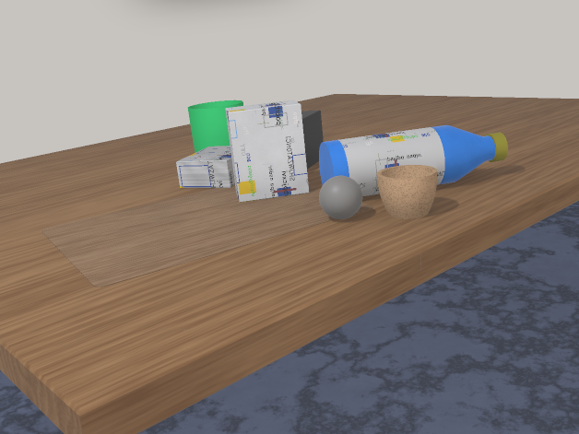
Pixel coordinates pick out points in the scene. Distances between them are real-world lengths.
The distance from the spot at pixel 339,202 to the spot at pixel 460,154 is 15.2 cm.
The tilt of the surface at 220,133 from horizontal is 89°.
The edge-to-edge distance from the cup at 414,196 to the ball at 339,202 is 1.5 cm.
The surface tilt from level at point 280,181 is 90°.
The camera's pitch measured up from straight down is 73°.
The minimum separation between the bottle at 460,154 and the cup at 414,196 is 2.2 cm.
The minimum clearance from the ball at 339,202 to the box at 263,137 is 8.6 cm.
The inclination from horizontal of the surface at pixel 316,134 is 90°.
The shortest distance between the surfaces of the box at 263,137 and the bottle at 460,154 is 1.6 cm.
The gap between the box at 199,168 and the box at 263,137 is 3.2 cm.
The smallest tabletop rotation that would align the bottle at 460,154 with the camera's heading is 80°.
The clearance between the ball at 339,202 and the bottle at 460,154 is 1.6 cm.
